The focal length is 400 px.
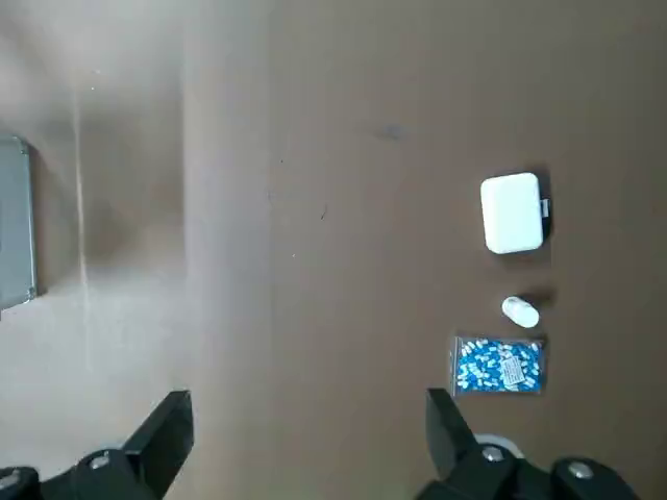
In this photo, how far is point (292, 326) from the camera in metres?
0.629

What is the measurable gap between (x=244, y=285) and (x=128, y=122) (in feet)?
0.979

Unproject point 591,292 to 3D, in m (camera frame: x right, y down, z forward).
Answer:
(0.389, 0.061, 0.607)

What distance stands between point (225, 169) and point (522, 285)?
0.480 meters

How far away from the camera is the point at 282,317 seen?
0.628m

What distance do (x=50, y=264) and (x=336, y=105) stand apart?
0.508 meters

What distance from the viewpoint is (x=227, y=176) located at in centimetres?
60.1

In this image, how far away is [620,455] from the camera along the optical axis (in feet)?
2.096

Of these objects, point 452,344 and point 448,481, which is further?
point 452,344

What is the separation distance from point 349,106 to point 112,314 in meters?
0.489

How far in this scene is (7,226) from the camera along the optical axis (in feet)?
1.882

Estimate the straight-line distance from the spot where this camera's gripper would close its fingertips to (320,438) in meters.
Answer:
0.555

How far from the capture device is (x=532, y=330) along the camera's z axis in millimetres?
618

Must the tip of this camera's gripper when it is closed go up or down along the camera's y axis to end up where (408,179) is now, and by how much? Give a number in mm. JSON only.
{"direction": "up", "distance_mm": 161}

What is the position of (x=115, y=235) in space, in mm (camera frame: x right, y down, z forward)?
(-339, -25, 620)

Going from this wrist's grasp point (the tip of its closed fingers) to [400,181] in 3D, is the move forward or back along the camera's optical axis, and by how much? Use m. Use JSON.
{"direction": "forward", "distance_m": 0.439}

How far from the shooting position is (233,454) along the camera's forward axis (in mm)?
661

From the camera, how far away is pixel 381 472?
65.6cm

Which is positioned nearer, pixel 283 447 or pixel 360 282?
pixel 360 282

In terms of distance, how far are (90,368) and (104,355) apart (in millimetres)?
34

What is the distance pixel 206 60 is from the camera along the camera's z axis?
1.906 feet

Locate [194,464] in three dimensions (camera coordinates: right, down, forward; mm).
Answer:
(-234, 353, 666)

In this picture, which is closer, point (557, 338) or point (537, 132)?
point (537, 132)

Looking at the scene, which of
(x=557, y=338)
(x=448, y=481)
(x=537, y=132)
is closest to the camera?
(x=448, y=481)

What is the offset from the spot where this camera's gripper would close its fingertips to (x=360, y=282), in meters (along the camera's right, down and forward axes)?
(0.047, -0.007, 0.461)

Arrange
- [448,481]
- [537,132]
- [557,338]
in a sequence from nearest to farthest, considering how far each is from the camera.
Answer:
1. [448,481]
2. [537,132]
3. [557,338]

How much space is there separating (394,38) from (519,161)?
253 millimetres
